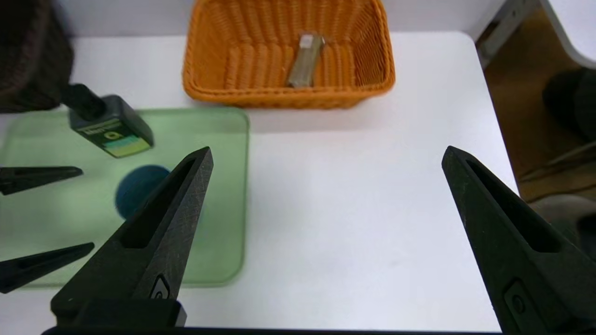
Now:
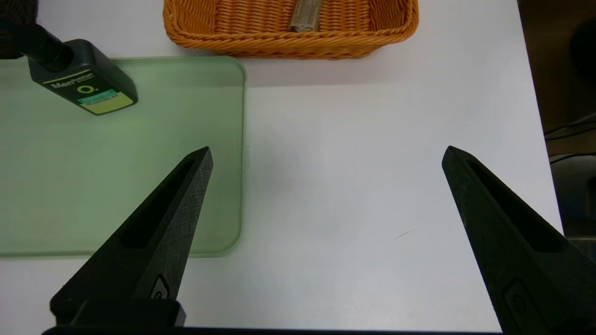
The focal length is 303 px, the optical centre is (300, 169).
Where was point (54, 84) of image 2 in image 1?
[86, 131]
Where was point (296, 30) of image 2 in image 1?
[293, 85]
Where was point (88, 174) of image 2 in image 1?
[104, 210]
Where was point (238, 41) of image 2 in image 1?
[244, 95]
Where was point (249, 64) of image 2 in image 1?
[252, 114]
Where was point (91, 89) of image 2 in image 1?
[116, 135]
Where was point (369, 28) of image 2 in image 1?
[355, 84]
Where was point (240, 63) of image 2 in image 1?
[245, 113]
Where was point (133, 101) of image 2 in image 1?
[150, 146]
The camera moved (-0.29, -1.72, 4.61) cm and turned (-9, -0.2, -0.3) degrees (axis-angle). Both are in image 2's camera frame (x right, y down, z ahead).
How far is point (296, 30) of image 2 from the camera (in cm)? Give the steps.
In image 1: (293, 85)
Lens distortion: small
Corrected for the turn = (293, 85) rotated by (9, 0.2, 0.3) degrees = (294, 31)
Disparity in x = 294 - 296 = -2 px, too small to triangulate
Depth: about 39.4 cm
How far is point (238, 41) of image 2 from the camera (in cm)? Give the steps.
In image 1: (244, 95)
Lens distortion: small
Corrected for the turn = (244, 95) rotated by (9, 0.2, 0.3) degrees = (243, 42)
Disparity in x = 243 - 238 = 5 px, too small to triangulate
Depth: about 34.2 cm
